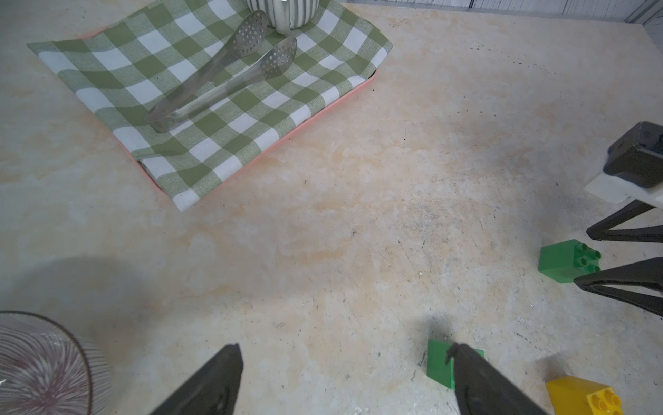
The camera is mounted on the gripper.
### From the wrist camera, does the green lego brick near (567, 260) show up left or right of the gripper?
right

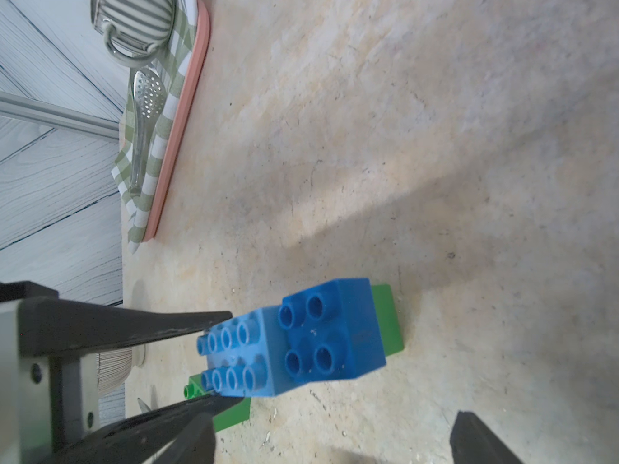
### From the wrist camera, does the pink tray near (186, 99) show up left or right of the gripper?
left

